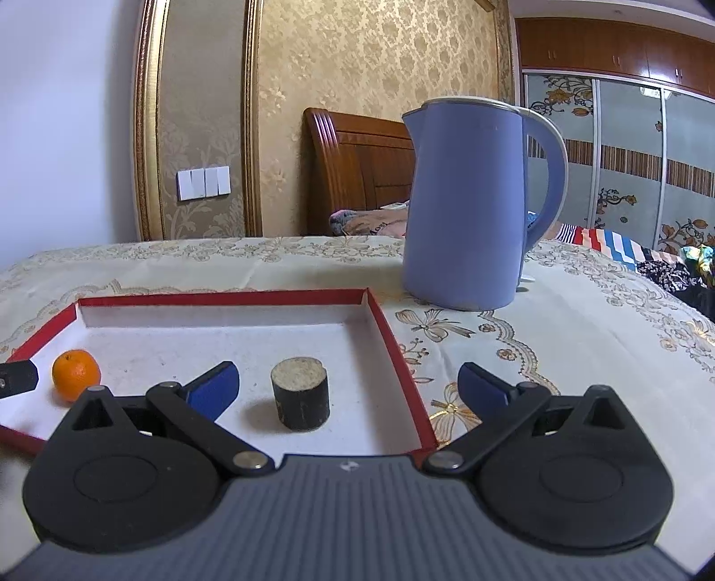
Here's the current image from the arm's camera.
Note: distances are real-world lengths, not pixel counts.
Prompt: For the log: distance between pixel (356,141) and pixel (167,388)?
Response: They're about 133.5 cm apart.

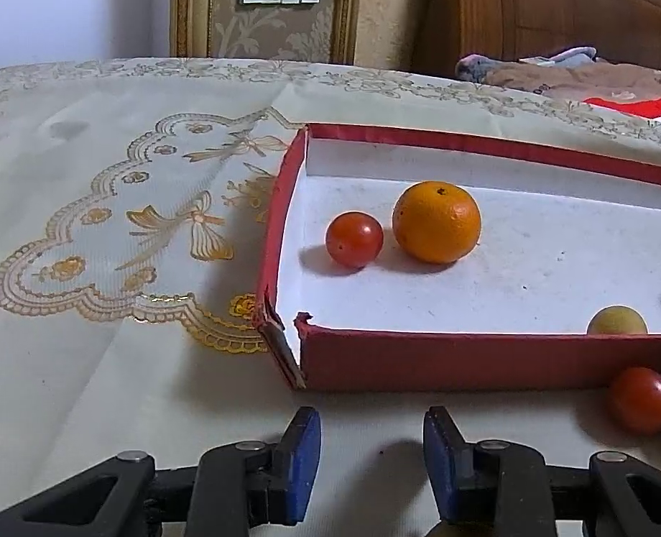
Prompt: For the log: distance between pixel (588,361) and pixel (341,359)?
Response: They're about 8.9 cm apart.

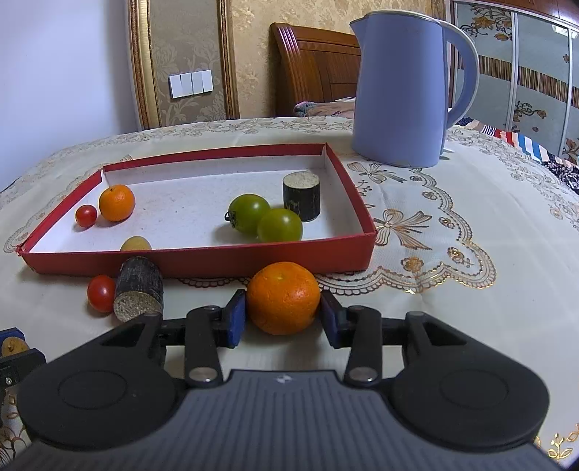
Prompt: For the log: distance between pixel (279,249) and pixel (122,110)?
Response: They're about 102.9 cm apart.

